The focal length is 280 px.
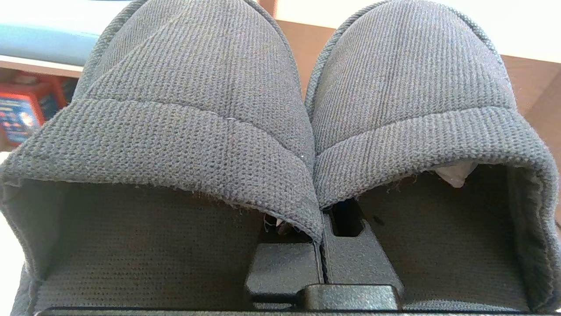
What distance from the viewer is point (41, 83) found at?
0.852 metres

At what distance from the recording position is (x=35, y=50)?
2.098 ft

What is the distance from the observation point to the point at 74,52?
2.107ft

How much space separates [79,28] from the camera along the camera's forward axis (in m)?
0.616

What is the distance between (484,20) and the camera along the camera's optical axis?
0.541 m

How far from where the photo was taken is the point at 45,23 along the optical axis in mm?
611

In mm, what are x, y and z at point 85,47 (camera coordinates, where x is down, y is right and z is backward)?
(-250, -443, -633)

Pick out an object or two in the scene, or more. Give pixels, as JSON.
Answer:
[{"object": "slippers", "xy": [197, 109]}]

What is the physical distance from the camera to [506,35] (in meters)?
0.559

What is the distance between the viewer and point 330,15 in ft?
1.817
